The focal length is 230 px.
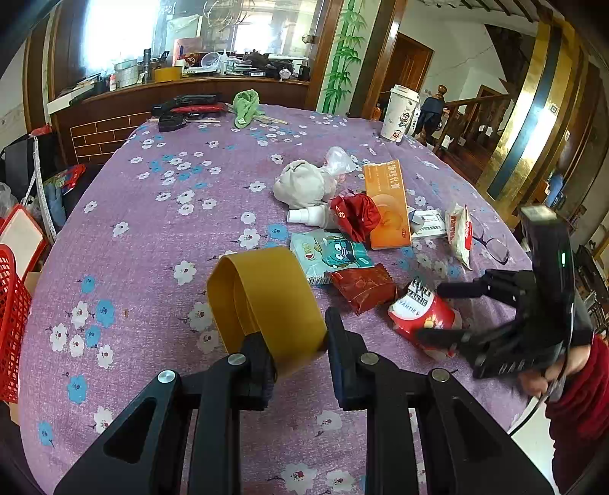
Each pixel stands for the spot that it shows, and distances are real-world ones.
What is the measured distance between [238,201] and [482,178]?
220.1cm

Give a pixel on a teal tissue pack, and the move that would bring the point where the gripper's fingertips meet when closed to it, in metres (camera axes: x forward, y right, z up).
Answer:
(329, 257), offset (0.095, 0.026, 0.031)

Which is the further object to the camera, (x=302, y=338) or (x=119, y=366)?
(x=119, y=366)

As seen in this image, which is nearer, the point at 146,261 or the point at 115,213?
the point at 146,261

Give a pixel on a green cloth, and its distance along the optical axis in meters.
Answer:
(246,107), 0.490 meters

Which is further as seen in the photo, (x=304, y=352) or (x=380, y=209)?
(x=380, y=209)

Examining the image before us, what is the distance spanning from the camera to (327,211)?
0.262m

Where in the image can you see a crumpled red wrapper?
[356, 215]

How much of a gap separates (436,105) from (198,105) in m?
2.852

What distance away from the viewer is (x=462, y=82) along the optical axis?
300.2 cm

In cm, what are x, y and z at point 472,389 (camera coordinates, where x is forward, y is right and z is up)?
(15.9, 17.0, -13.7)

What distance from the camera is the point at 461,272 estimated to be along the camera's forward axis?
0.911 ft

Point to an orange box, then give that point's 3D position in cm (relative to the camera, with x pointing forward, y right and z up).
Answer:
(386, 204), at (24.8, 9.4, 5.5)

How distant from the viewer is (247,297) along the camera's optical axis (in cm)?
9.1

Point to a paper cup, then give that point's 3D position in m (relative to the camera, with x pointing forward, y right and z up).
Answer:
(400, 112), at (0.547, 0.281, 0.407)

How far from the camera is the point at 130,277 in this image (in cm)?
17.9

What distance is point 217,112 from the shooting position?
0.518 metres

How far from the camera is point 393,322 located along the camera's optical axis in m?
0.203

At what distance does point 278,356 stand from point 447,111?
3482mm

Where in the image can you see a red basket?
[11, 312]

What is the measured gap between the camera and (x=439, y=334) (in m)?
0.165

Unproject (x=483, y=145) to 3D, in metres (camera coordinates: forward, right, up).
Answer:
(2.344, 2.599, 1.549)

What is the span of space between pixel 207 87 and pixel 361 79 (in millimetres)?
666
